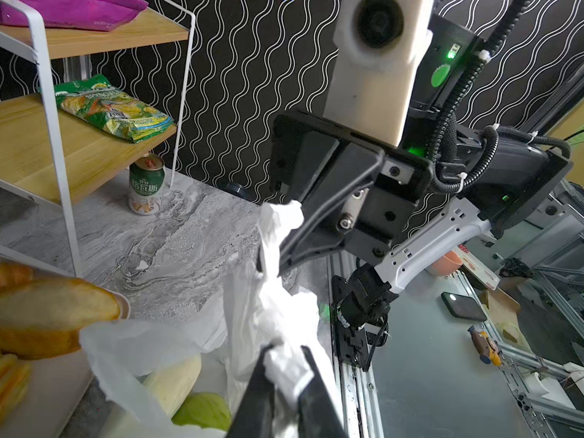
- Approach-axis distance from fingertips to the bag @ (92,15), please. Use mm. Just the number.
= 257
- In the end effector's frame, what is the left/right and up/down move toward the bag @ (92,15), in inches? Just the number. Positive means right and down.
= (-7.7, -5.5)
